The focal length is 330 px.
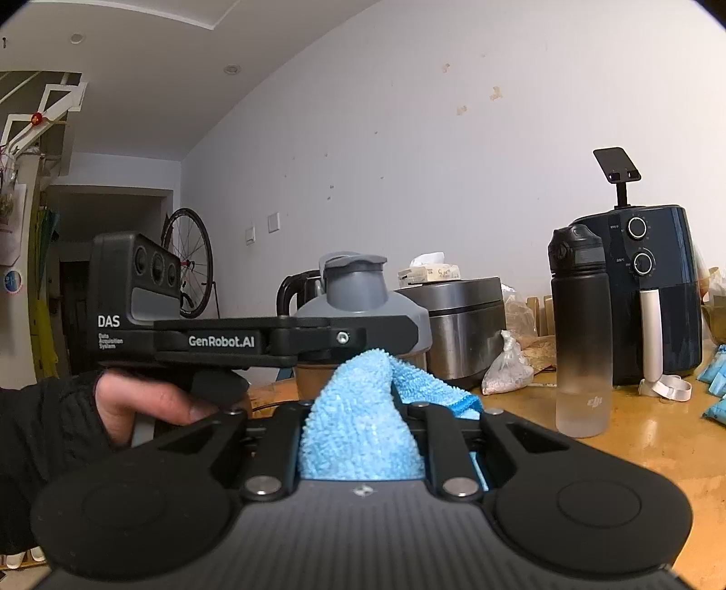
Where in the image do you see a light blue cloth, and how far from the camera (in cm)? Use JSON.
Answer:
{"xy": [363, 427], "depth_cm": 8.2}

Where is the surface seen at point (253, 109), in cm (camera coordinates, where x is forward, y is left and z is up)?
(176.8, 65.8, 122.0)

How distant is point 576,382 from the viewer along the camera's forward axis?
0.323 meters

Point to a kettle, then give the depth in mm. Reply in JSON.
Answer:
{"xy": [295, 290], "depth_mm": 762}

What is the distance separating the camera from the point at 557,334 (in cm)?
35.0

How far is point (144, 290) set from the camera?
0.171m

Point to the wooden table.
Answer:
(644, 435)

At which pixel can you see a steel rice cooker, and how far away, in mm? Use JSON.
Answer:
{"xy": [462, 327], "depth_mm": 569}

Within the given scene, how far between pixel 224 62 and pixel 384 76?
1.031m

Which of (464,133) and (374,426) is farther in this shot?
(464,133)

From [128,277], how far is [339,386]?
138 mm

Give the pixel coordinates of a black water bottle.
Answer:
(580,336)

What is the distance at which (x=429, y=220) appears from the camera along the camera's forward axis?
112.8 centimetres

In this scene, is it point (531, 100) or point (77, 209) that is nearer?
point (531, 100)

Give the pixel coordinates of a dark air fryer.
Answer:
[654, 295]

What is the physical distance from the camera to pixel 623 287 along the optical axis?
16.33 inches

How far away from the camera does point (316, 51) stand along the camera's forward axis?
55.30 inches

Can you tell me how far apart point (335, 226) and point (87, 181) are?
223.3 cm

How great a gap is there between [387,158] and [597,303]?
42.50 inches

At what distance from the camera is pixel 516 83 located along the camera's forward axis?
855 mm

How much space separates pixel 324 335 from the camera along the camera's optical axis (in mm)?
145

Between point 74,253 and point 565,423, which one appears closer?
point 565,423

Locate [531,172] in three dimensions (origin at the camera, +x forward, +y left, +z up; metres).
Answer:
(0.882, -0.527, 0.411)
